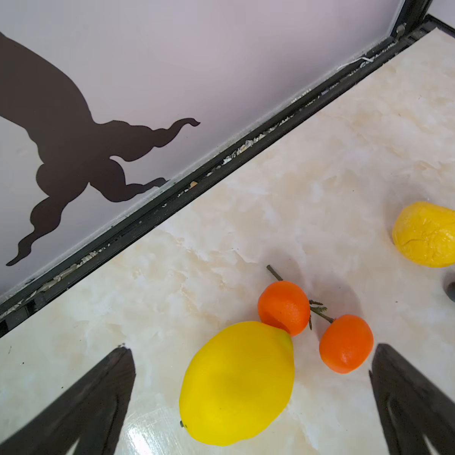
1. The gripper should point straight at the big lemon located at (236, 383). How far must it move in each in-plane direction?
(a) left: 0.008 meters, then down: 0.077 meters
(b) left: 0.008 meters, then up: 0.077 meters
a
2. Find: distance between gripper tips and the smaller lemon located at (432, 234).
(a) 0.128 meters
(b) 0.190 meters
b
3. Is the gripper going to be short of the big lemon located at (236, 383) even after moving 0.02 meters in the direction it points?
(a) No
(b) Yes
b
